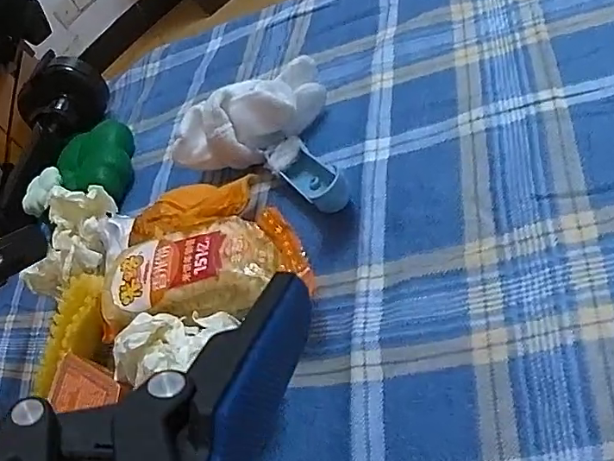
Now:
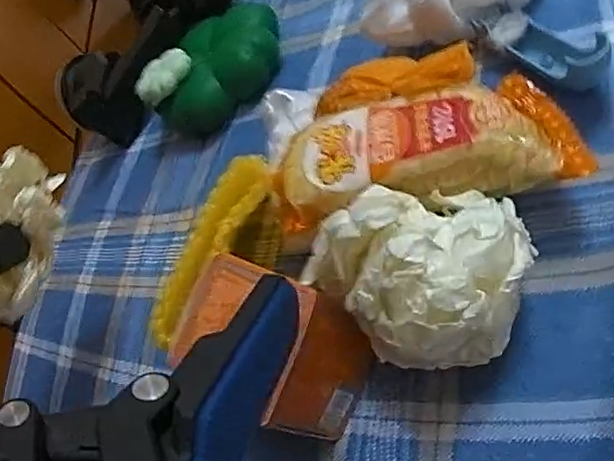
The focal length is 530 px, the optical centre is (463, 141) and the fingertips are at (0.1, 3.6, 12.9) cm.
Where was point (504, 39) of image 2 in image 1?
[278, 165]
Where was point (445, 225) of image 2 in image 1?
[184, 345]
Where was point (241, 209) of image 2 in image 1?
[78, 318]
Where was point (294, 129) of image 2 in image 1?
[119, 251]
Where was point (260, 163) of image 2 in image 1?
[96, 279]
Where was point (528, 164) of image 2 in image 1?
[260, 291]
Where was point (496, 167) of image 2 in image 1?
[240, 292]
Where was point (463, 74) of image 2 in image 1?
[231, 209]
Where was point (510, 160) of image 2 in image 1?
[247, 288]
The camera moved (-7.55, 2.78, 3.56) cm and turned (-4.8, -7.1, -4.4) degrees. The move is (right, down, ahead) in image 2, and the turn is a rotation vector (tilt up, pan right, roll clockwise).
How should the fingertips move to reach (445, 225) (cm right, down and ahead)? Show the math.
In image 1: (184, 345)
Lens distortion: too large to triangulate
Depth by eye: about 13.5 cm
Right of the camera = (x - centre x) * depth / focal length = (445 - 463) * 13.5 / 530 = -0.5 cm
Down from the camera = (y - centre y) * depth / focal length = (225 - 141) * 13.5 / 530 = 2.1 cm
Offset = (right, down, depth) - fingertips = (-0.5, 2.1, 13.5) - (0.1, 3.6, 12.9) = (-0.6, -1.5, 0.6) cm
If I closed now, would that point be between the fingertips? maybe
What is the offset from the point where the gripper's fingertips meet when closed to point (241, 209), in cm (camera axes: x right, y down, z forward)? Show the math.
In image 1: (78, 318)
Lens distortion: too large to triangulate
Depth by eye: about 17.9 cm
Right of the camera: about -8.0 cm
Down from the camera: about 2.5 cm
Offset = (right, down, depth) - fingertips = (-8.0, 2.5, 17.9) - (0.1, 3.6, 12.9) = (-8.1, -1.1, 5.0) cm
If I closed now, would that point be between the fingertips? no
